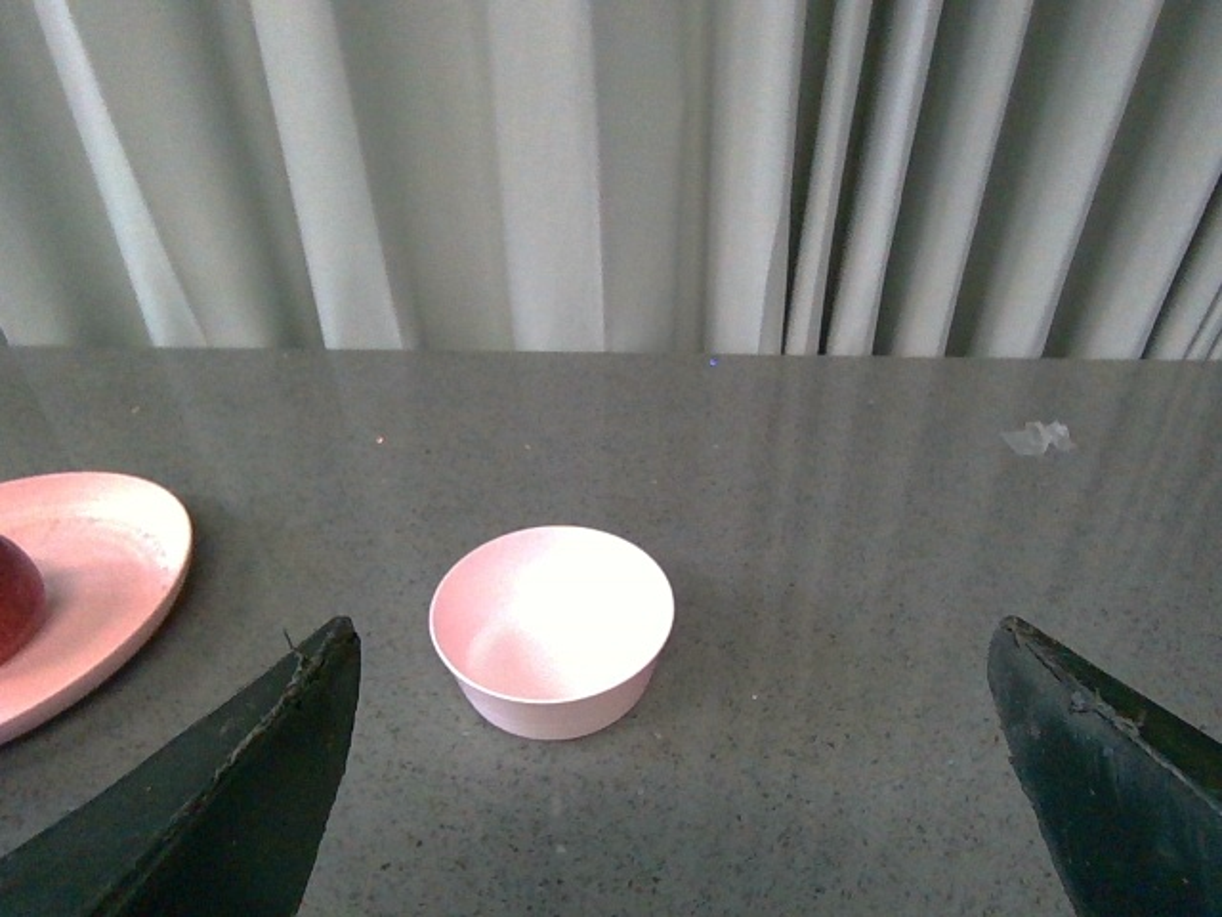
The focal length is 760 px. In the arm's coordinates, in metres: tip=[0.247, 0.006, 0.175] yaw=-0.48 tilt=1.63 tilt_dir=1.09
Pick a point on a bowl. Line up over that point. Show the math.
Bowl: at (550, 631)
Spot straight below the gripper: below the image
Offset right in the image ≈ -0.049 m
Offset up in the image ≈ 0.257 m
Image right, in the arm's axes = (cos(yaw), sin(yaw)) = (cos(-0.48), sin(-0.48)) = (0.887, -0.462)
Image up, in the arm's axes = (-sin(yaw), cos(yaw)) = (0.462, 0.887)
Move = offset right × image right + offset up × image up = -0.049 × (0.887, -0.462) + 0.257 × (0.462, 0.887) = (0.075, 0.251) m
New position = tip + move = (0.247, 0.006) + (0.075, 0.251) = (0.322, 0.257) m
Distance to move = √(0.075² + 0.251²) = 0.262 m
Already lined up (within 0.02 m)? 0.262 ≥ 0.02, so no
